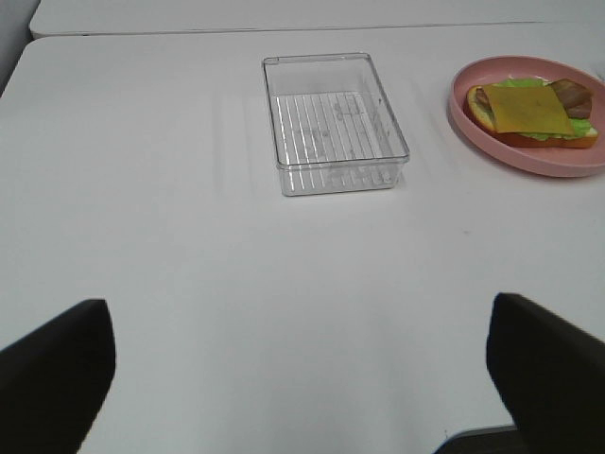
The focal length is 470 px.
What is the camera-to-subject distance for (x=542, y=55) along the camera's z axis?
67.1 cm

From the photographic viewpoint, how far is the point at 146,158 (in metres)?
0.511

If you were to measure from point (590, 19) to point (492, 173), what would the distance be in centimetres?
42.7

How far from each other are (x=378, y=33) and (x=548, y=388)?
2.214ft

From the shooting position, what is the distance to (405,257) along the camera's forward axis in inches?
17.16

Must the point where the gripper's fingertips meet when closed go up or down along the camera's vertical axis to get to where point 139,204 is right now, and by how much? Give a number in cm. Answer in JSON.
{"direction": "up", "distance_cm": 3.3}

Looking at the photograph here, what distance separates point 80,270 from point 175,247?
0.082m

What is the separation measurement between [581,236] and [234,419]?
36.4 cm

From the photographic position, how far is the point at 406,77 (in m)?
0.627

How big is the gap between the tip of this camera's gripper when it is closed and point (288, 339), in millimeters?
269

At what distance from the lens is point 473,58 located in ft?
2.168

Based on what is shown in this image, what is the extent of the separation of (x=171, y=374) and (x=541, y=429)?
309mm

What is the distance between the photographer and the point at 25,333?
1.232ft

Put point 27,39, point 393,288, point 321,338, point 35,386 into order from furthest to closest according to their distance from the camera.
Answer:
1. point 27,39
2. point 393,288
3. point 321,338
4. point 35,386

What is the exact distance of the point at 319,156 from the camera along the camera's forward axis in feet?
1.718

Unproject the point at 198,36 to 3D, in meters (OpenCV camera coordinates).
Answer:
(-0.148, -0.246, 0.679)

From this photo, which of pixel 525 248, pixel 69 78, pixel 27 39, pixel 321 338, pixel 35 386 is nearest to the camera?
pixel 35 386

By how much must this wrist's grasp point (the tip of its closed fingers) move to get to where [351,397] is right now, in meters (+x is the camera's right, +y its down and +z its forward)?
(0.038, 0.111, 0.228)

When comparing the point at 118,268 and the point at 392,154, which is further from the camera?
the point at 392,154

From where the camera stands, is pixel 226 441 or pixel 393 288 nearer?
pixel 226 441

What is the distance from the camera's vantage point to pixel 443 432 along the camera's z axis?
336 mm

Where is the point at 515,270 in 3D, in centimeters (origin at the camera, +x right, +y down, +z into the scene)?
(19.7, 5.9, 42.9)

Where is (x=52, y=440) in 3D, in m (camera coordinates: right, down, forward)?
(-0.049, 0.046, 0.093)

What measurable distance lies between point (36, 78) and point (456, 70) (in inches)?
21.68

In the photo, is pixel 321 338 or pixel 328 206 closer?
pixel 321 338

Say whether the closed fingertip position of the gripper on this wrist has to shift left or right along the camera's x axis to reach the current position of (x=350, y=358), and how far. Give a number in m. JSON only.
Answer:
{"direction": "right", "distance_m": 0.039}

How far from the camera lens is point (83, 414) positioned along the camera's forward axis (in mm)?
105
